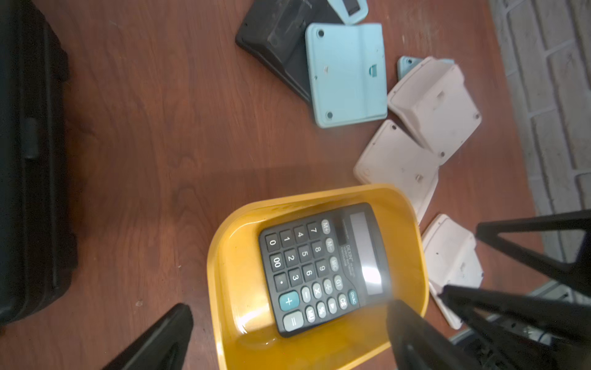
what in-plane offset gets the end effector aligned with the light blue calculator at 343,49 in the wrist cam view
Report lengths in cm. right by 7 and up by 12
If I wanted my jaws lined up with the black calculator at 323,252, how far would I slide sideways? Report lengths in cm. right by 4
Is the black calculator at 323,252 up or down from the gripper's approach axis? down
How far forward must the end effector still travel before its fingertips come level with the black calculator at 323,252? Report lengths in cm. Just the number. 13
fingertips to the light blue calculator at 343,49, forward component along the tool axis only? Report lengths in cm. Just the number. 26
